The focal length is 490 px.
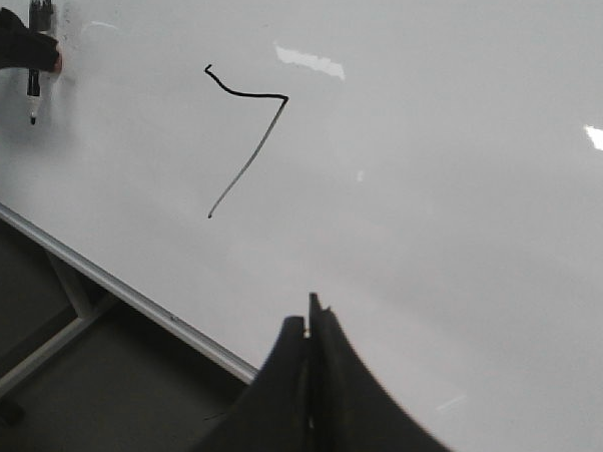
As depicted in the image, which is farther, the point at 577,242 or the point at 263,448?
the point at 577,242

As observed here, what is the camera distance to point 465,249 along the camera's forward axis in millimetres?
341

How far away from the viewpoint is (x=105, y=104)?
1.702 ft

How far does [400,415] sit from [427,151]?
0.295 metres

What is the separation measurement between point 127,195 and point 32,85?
0.549ft

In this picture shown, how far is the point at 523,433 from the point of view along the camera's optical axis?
1.094 feet

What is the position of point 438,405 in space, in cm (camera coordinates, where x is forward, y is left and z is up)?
(36.3, -9.9, -13.0)

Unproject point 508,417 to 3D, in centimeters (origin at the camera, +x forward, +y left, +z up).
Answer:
(33.7, -13.9, -12.9)

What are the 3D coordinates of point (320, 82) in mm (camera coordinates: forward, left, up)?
(388, -15, 113)

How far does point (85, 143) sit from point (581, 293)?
0.488 meters

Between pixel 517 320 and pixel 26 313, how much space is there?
117.9 cm

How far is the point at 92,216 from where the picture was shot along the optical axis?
548mm

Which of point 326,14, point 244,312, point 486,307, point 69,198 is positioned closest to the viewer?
point 486,307

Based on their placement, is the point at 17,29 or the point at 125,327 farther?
the point at 125,327

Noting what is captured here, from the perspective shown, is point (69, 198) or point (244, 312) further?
point (69, 198)

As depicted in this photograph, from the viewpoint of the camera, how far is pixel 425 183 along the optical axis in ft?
1.150

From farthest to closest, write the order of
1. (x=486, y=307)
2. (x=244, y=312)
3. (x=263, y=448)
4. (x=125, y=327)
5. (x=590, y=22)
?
(x=125, y=327) > (x=244, y=312) > (x=486, y=307) > (x=590, y=22) > (x=263, y=448)

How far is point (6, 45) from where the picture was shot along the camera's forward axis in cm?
47.2

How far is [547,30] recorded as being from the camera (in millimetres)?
303

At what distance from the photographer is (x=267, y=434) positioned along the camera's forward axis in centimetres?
6.9

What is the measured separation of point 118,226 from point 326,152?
0.261 m

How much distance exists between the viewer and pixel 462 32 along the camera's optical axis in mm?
328

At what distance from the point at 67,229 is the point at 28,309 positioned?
29.71 inches
